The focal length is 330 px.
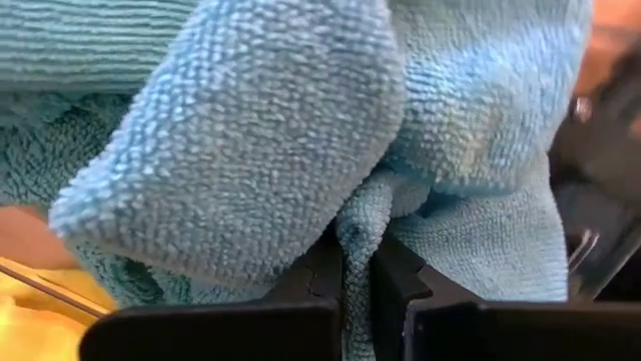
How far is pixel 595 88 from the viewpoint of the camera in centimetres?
18.7

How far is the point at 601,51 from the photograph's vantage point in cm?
19.0

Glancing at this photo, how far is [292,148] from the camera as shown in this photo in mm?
73

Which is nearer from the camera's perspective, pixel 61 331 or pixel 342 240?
pixel 342 240

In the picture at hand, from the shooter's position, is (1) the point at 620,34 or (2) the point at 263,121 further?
(1) the point at 620,34

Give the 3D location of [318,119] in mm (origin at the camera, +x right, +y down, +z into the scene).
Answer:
(-2, -14, 72)

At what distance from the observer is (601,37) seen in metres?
0.189

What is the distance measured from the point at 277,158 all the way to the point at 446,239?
0.056 metres

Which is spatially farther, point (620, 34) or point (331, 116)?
point (620, 34)

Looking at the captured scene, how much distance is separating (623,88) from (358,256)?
0.677 feet

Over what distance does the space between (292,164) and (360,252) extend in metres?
0.028

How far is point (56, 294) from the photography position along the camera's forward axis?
18.3 centimetres

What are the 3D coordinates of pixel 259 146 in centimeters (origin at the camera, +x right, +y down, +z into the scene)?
(-1.4, -0.7, 7.1)

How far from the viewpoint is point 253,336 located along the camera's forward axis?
35mm

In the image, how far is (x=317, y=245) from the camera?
3.41 inches

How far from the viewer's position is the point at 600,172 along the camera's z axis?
0.593ft

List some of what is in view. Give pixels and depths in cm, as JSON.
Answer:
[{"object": "teal towel", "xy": [299, 130], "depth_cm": 7.2}]
